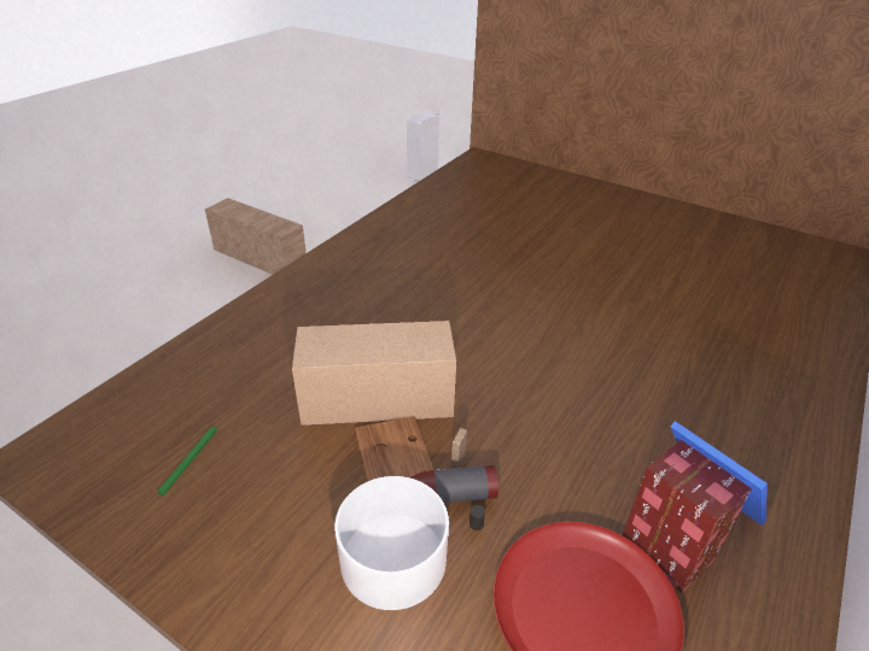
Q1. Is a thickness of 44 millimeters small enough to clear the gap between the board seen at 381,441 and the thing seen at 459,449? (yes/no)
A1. No

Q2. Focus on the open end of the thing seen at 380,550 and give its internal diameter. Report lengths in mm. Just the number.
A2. 135

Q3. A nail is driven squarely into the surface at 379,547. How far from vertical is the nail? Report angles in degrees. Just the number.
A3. 0

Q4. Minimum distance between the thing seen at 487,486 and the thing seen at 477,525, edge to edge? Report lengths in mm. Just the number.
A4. 19

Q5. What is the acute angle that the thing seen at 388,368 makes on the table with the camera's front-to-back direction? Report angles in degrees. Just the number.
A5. 84

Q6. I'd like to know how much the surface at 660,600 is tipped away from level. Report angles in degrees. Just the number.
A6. 29

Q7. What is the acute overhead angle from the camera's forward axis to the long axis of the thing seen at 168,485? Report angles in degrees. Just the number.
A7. 18

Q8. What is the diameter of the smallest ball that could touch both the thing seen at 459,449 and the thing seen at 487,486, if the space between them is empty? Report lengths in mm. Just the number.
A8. 21

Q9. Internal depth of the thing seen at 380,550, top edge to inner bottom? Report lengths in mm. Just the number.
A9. 81

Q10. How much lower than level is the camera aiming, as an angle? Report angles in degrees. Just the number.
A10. 38

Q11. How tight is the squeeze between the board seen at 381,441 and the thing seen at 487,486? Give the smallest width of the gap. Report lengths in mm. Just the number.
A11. 11

